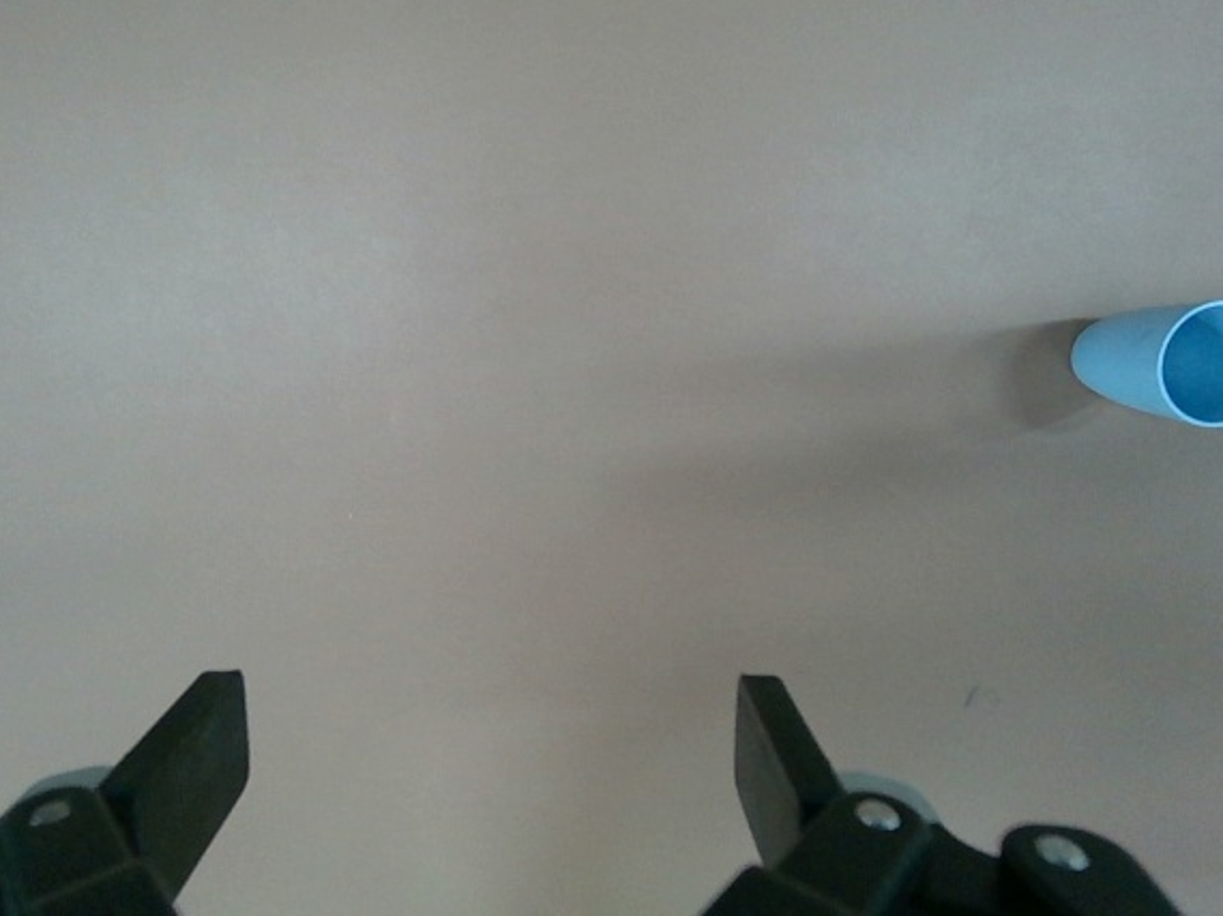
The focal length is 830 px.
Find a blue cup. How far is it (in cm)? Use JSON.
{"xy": [1153, 359], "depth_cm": 51.2}
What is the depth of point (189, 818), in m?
0.128
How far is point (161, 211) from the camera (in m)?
0.590
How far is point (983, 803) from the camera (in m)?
0.653
